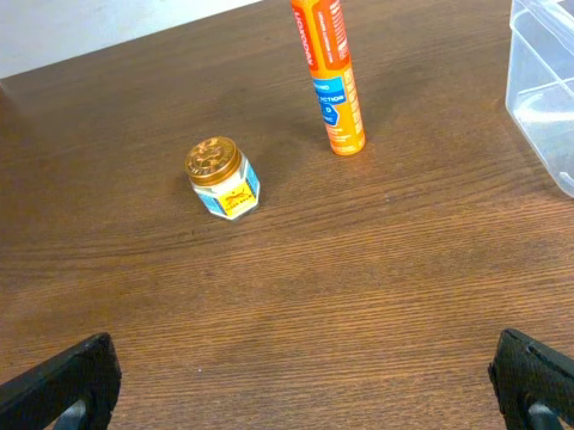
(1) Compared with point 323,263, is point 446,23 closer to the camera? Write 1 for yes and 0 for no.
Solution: 0
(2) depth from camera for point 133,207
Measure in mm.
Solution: ~344 mm
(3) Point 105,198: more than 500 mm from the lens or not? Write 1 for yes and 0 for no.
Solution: 0
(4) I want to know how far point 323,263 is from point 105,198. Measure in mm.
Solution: ~225 mm
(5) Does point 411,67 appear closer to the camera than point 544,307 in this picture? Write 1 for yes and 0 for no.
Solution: 0
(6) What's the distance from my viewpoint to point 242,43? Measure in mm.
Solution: ~482 mm
